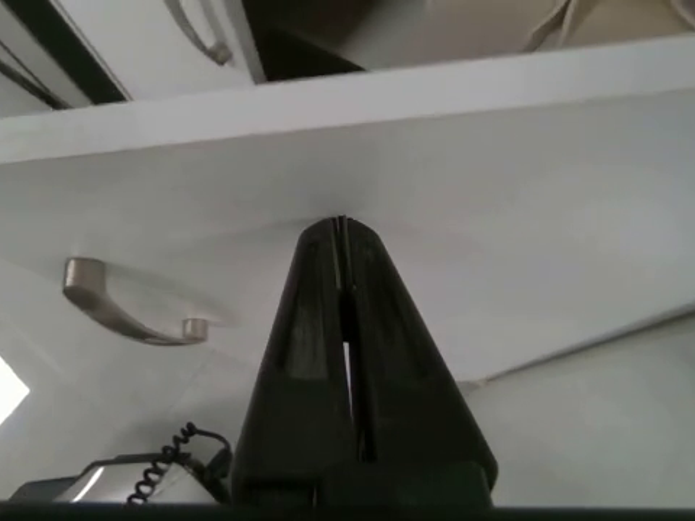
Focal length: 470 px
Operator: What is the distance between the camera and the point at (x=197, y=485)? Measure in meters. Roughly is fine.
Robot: 0.73 m from the camera.
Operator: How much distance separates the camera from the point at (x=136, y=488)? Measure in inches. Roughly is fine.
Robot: Roughly 28 in from the viewpoint.
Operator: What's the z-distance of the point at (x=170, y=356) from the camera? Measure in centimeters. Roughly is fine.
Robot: Around 100 cm.
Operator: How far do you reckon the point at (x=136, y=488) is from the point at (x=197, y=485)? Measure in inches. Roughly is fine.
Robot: I get 4 in.
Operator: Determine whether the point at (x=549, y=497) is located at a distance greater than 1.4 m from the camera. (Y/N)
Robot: N.
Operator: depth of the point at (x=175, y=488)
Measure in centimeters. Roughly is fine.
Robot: Looks like 73 cm.
